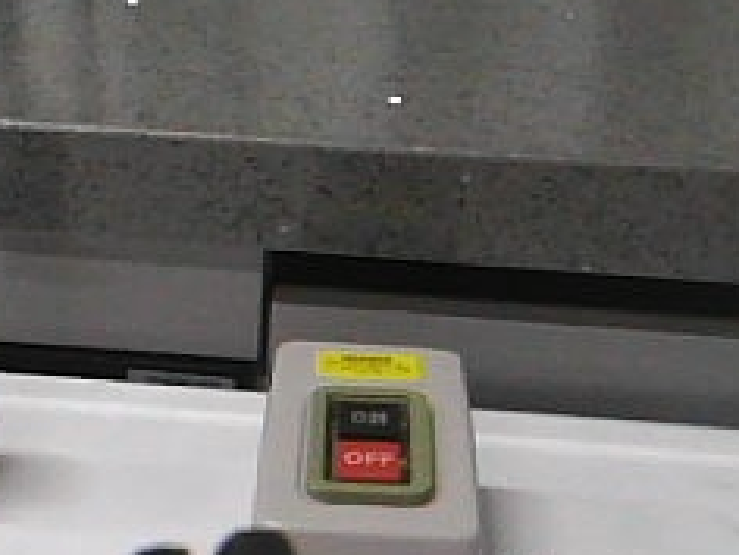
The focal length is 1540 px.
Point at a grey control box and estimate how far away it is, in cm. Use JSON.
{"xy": [371, 459], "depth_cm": 39.8}
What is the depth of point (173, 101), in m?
0.528
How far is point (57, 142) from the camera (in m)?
0.502
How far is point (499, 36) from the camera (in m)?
0.614
